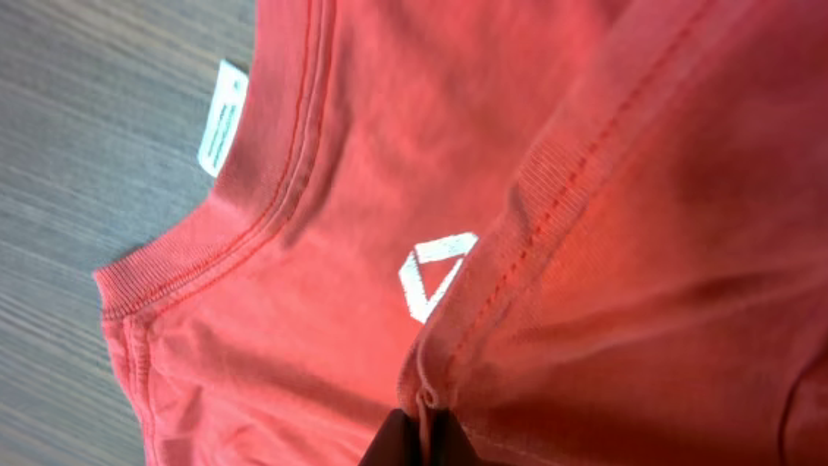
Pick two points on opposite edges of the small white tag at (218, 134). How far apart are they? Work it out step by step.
True size ~ 3.5 cm
Endpoints: (209, 174), (236, 67)
Size in the image = sqrt((236 - 209)**2 + (174 - 67)**2) = 110 px
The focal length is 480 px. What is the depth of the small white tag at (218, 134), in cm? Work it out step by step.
Distance = focal length * true size / size in the image = 480 * 3.5 / 110 = 15.3 cm
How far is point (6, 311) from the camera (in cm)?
20.5
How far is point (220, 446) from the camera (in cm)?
21.3
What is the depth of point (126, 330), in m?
0.19
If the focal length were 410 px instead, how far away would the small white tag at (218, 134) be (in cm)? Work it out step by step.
Distance = focal length * true size / size in the image = 410 * 3.5 / 110 = 13.0 cm
